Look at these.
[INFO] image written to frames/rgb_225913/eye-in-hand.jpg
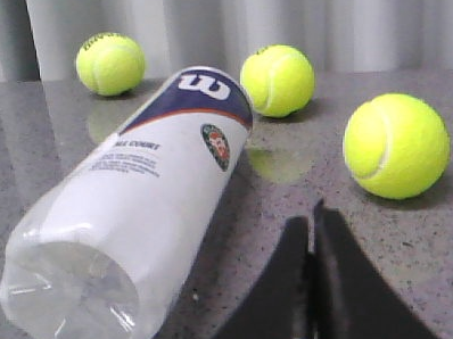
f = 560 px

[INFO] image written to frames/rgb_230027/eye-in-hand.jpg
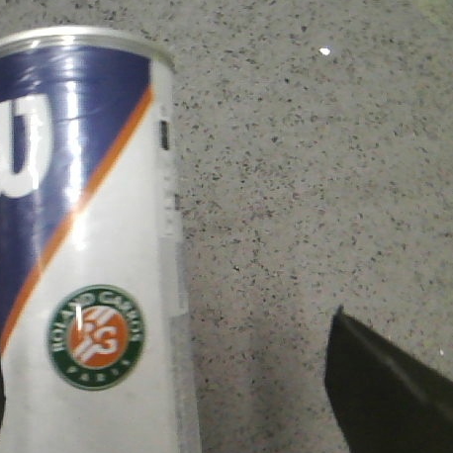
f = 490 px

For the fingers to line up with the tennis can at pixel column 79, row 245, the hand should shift 0.9 in left.
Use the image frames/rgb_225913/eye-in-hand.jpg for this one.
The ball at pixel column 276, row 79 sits 19.1 in from the camera.
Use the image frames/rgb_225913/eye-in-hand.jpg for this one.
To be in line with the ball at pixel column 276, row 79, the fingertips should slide 1.2 in left.
